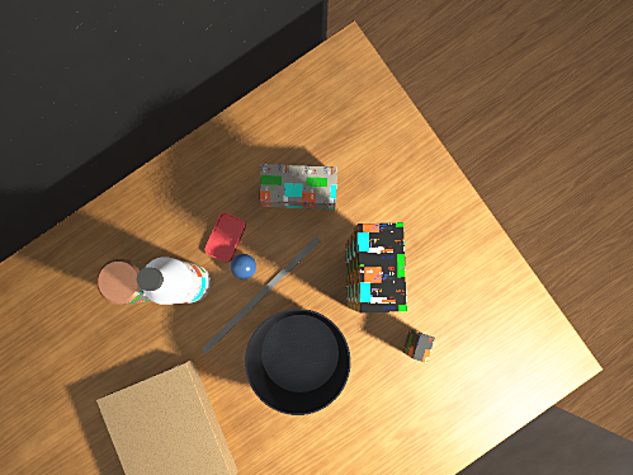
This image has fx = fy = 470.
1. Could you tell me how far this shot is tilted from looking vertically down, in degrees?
7
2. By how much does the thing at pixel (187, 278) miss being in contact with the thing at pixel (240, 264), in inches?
1.6
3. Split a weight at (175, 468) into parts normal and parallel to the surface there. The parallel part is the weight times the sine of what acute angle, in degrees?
0
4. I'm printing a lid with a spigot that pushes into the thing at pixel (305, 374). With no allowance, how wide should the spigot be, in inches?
5.9
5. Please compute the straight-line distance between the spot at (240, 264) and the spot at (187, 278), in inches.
4.7
